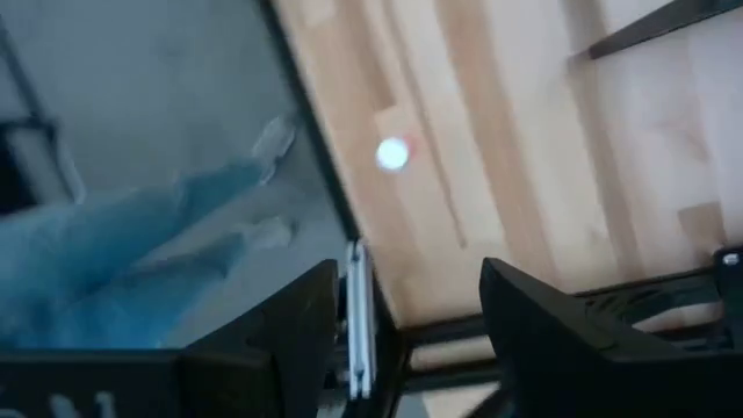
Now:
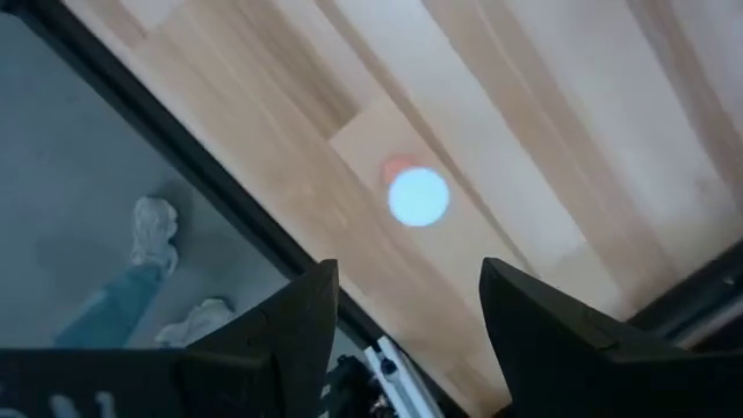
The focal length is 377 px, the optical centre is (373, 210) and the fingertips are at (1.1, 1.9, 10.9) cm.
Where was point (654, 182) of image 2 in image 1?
[559, 216]
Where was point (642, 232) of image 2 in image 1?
[542, 245]
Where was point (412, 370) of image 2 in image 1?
[369, 266]
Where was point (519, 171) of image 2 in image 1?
[475, 173]
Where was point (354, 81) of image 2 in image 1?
[398, 86]
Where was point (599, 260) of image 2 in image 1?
[509, 253]
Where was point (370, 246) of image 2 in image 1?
[374, 181]
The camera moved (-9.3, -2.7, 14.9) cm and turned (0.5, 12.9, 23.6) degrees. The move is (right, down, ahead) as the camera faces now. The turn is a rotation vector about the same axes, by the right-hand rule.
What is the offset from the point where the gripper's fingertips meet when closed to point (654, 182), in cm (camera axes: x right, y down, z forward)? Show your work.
Same point in image 1: (559, 216)
Lens distortion: small
Corrected for the turn = (559, 216) rotated by (-0.5, -12.9, -23.6) degrees = (453, 166)
Parallax in x = 453 − 654 = -201 px
Pixels from centre = 453 − 373 = 80 px
Depth = (focal length × move right − pixels from centre × move ahead) / parallax = (377 × (-9.3) − 80 × 14.9) / (-201) = (-3506.1 − 1192) / (-201) = -4698.1 / (-201) = 23.4 cm
Right of the camera ≈ 17.6 cm
Down from the camera ≈ -1.8 cm
From the fingertips = (right, down, depth) − fingertips = (17.6, -1.8, 23.4) − (1.1, 1.9, 10.9) = (16.5, -3.7, 12.5) cm
Between the fingers? no
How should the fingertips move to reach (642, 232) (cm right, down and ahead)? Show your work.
Same point in image 1: (542, 245)
Lens distortion: small
Corrected for the turn = (542, 245) rotated by (-0.5, -12.9, -23.6) degrees = (451, 197)
Parallax in x = 451 − 642 = -191 px
Pixels from centre = 451 − 373 = 78 px
Depth = (focal length × move right − pixels from centre × move ahead) / parallax = (377 × (-9.3) − 78 × 14.9) / (-191) = (-3506.1 − 1162.2) / (-191) = -4668.3 / (-191) = 24.4 cm
Right of the camera ≈ 17.6 cm
Down from the camera ≈ 1.5 cm
From the fingertips = (right, down, depth) − fingertips = (17.6, 1.5, 24.4) − (1.1, 1.9, 10.9) = (16.5, -0.4, 13.5) cm
Between the fingers? no
